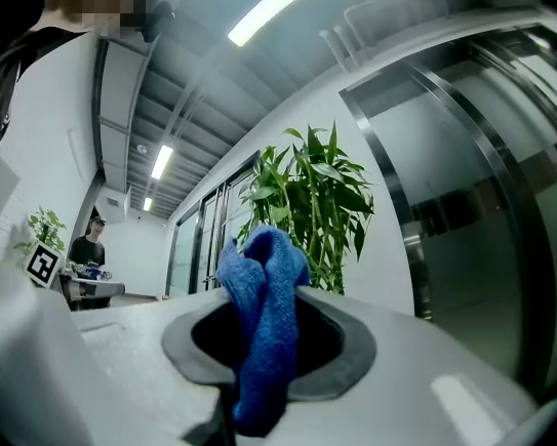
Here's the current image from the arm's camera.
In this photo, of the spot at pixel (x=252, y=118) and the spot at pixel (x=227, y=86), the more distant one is the spot at pixel (x=252, y=118).
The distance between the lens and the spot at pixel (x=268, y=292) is 0.08 metres.
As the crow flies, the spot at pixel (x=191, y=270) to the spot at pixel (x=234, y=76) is 3.03 metres.
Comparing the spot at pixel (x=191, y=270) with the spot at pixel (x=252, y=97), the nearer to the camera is the spot at pixel (x=252, y=97).
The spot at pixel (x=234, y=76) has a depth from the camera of 1.44 metres.
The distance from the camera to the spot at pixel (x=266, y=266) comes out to 0.09 metres.
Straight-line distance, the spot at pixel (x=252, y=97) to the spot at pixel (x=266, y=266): 2.48 metres.
